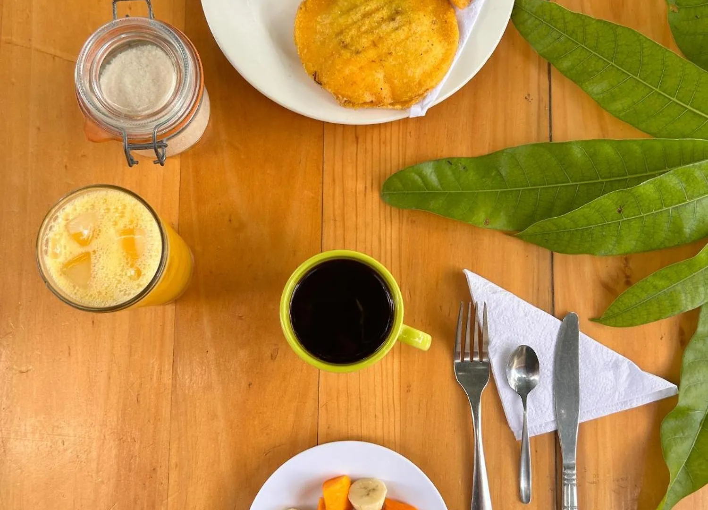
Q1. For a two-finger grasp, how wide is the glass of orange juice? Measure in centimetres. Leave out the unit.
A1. 8.8

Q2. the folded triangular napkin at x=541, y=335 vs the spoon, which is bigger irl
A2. folded triangular napkin

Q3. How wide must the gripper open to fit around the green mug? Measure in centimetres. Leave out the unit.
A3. 8.8

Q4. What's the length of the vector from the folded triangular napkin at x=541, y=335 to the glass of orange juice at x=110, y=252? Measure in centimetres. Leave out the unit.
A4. 33.3

